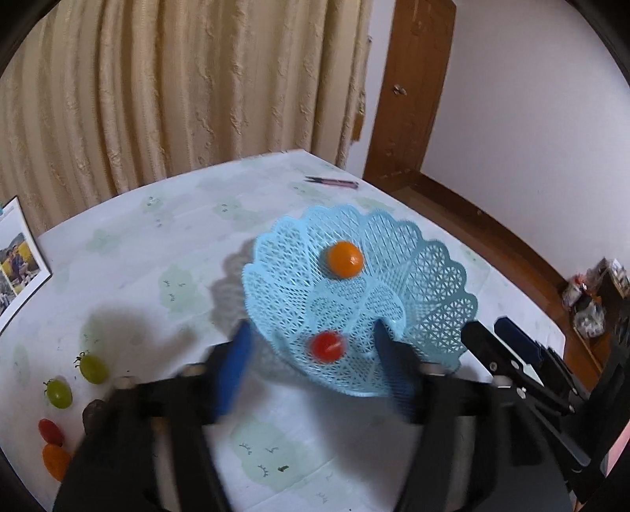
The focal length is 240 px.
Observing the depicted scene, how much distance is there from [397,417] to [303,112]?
1037mm

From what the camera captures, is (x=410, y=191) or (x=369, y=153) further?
(x=410, y=191)

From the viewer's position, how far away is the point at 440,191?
2.162 m

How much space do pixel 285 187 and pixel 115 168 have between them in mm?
562

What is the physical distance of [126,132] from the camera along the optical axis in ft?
1.599

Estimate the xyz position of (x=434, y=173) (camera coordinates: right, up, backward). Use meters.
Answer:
(1.249, 0.883, -2.134)

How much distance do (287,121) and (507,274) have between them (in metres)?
1.972

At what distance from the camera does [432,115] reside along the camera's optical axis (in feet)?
5.824

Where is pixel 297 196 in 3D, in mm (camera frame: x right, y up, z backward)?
(-24, 105, -391)

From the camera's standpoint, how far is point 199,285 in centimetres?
23.9

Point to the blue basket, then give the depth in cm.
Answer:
(433, 284), 23.8 cm

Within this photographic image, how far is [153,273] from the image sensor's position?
241 millimetres

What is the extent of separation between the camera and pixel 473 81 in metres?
1.352

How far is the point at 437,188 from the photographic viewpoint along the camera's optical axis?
2176mm

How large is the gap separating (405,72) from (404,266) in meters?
1.706

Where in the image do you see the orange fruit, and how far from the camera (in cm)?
(345, 258), 24.8 cm

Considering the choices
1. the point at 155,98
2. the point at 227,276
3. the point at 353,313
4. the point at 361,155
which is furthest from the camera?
the point at 361,155

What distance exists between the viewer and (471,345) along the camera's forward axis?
0.410 ft
